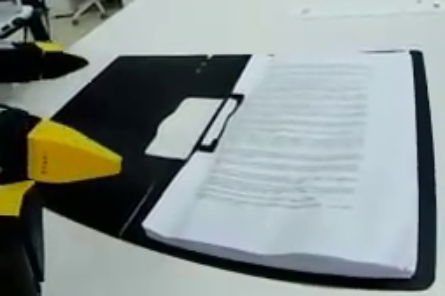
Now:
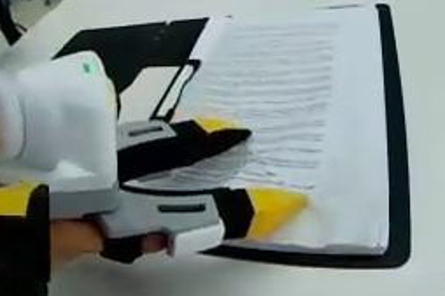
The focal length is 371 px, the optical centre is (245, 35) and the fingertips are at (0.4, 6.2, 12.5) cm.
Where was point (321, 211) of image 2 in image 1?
[355, 236]
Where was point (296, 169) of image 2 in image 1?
[334, 195]
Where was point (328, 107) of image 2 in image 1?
[364, 142]
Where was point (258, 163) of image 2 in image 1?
[297, 190]
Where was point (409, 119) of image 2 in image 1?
[437, 156]
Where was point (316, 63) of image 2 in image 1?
[353, 101]
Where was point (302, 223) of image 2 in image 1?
[335, 247]
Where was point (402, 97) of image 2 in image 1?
[432, 136]
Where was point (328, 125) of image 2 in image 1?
[364, 158]
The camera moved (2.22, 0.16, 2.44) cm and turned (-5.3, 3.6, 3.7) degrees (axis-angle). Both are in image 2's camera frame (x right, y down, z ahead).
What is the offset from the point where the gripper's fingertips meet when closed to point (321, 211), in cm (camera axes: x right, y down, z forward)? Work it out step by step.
In image 1: (355, 236)
Lens distortion: too large to triangulate
Estimated depth ≈ 21.7 cm
Right of the camera ≈ 4.9 cm
Down from the camera ≈ 11.4 cm
From the fingertips = (right, down, depth) − fingertips = (4.9, 11.4, 21.7) − (0.4, 6.2, 12.5) = (4.5, 5.2, 9.2) cm
Would closing now pinch that exact spot? no
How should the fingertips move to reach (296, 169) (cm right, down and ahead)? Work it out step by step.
In image 1: (334, 195)
Lens distortion: too large to triangulate
Estimated depth ≈ 25.2 cm
Right of the camera ≈ 3.7 cm
Down from the camera ≈ 9.6 cm
From the fingertips = (right, down, depth) − fingertips = (3.7, 9.6, 25.2) − (0.4, 6.2, 12.5) = (3.3, 3.4, 12.7) cm
Would closing now pinch that exact spot? no
